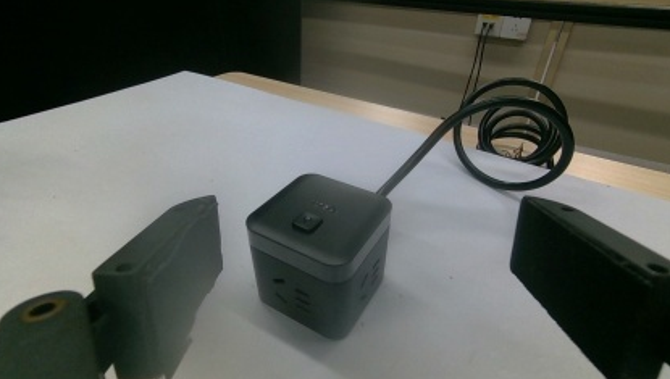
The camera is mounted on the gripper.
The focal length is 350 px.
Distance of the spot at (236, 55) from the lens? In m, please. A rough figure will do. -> 1.01
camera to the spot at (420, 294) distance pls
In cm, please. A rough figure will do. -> 21
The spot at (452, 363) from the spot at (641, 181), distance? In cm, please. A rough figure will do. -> 32
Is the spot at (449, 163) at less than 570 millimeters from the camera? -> yes
